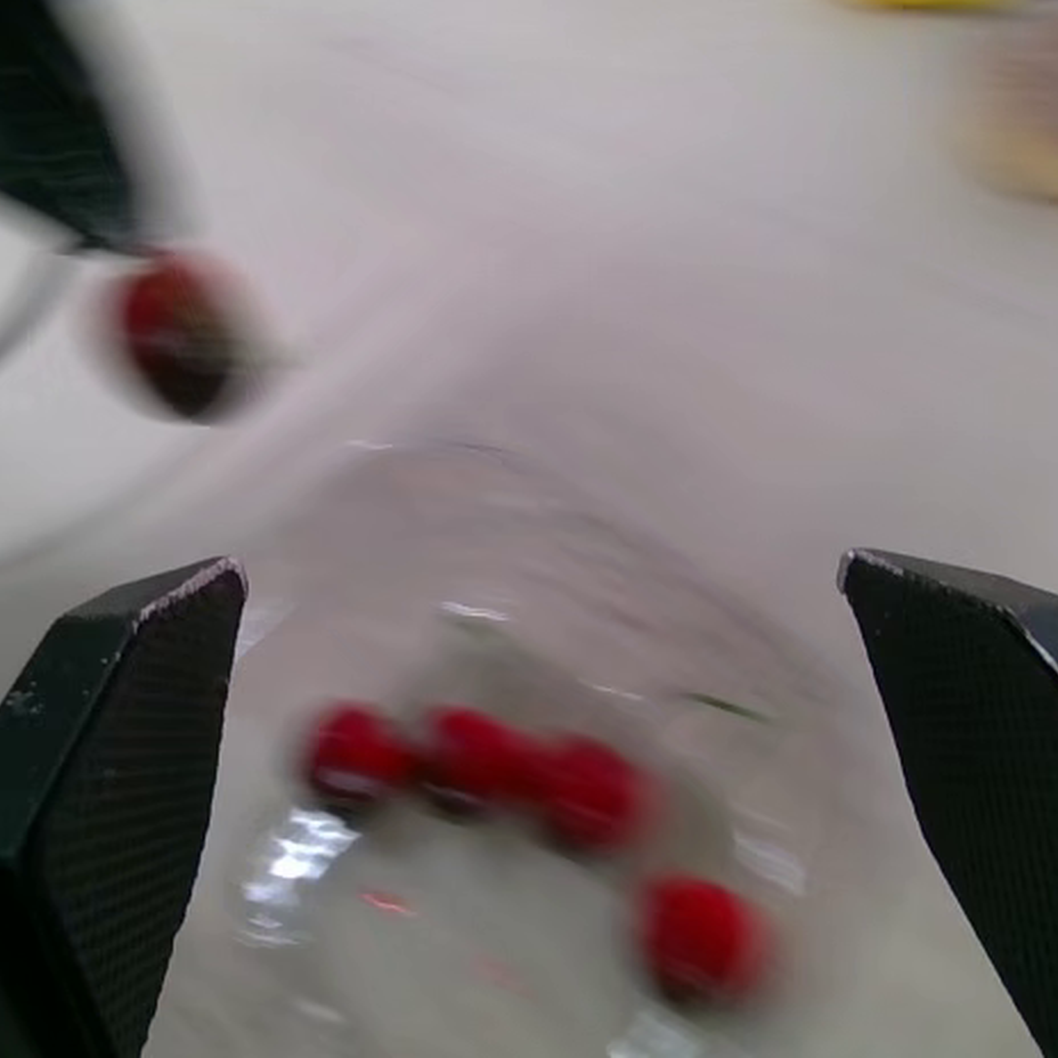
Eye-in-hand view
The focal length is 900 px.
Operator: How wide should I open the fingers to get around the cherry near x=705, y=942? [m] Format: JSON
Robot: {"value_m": 0.029}
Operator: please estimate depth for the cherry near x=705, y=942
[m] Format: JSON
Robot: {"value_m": 0.196}
